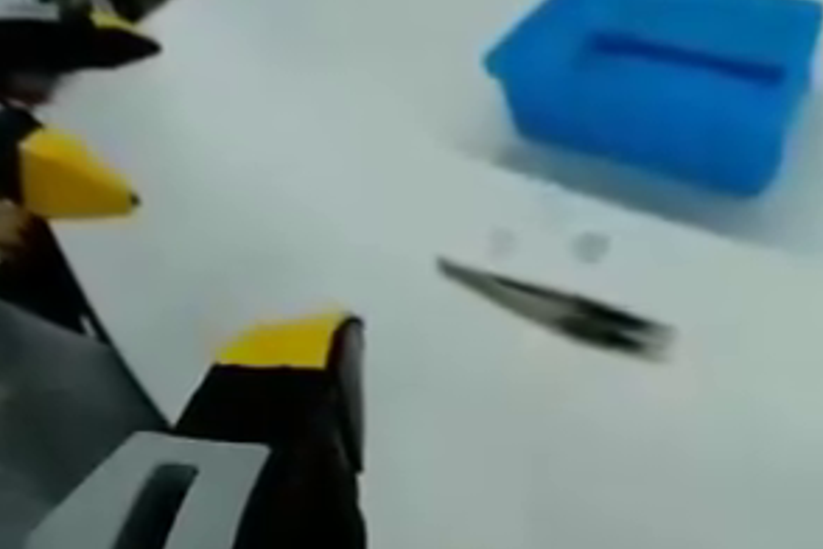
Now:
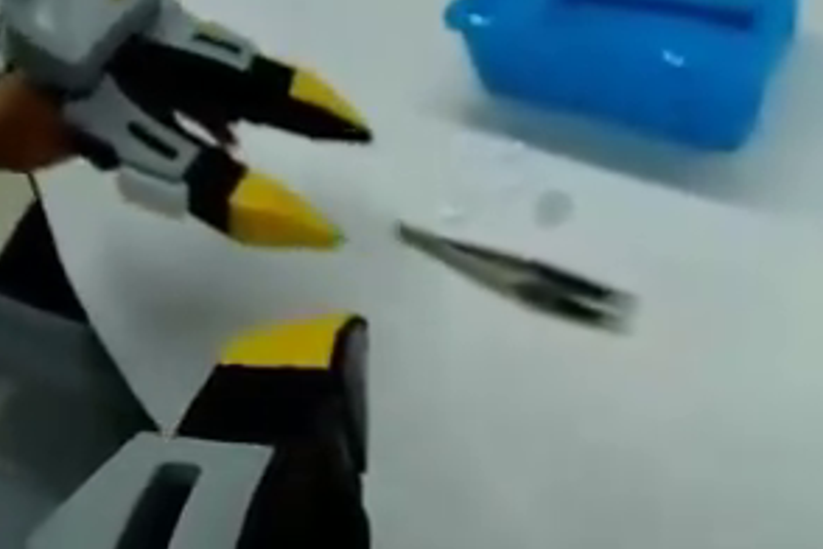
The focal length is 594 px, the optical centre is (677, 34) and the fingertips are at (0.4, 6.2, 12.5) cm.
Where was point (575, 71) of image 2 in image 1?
[612, 119]
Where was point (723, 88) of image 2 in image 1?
[750, 137]
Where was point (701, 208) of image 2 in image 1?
[728, 248]
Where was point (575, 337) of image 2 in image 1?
[615, 365]
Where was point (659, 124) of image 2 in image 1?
[688, 169]
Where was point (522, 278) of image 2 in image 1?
[563, 311]
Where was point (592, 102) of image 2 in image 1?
[625, 148]
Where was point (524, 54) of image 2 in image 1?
[559, 101]
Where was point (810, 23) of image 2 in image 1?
out of view
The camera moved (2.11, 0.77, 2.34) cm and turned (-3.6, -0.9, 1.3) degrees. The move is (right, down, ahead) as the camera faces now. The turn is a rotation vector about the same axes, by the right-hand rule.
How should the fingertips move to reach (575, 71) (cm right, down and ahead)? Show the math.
In image 1: (612, 119)
Lens distortion: small
With the camera's turn undone = (612, 119) rotated by (3.6, 0.9, -1.3) degrees = (623, 82)
Disparity in x = 623 - 575 = 48 px
Pixels from centre = 623 - 677 = -54 px
Depth = (focal length × move right - pixels from centre × move ahead) / disparity = (594 × 2.11 - (-54) × 2.34) / 48 = (1253.34 - (-126.36)) / 48 = 1379.7 / 48 = 28.7 cm
Right of the camera = (x - centre x) × depth / focal length = (575 - 677) × 28.7 / 594 = -4.9 cm
Down from the camera = (y - centre y) × depth / focal length = (71 - 34) × 28.7 / 594 = 1.8 cm
Offset = (right, down, depth) - fingertips = (-4.9, 1.8, 28.7) - (0.4, 6.2, 12.5) = (-5.3, -4.4, 16.2) cm
If I closed now, would that point be between the fingertips? no
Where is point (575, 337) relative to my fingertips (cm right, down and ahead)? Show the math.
In image 1: (615, 365)
Lens distortion: too large to triangulate
Depth ≈ 20.7 cm
Right of the camera ≈ -4.0 cm
Down from the camera ≈ 11.8 cm
Offset = (right, down, depth) - fingertips = (-4.0, 11.8, 20.7) - (0.4, 6.2, 12.5) = (-4.4, 5.6, 8.2) cm
If I closed now, would that point be between the fingertips? no
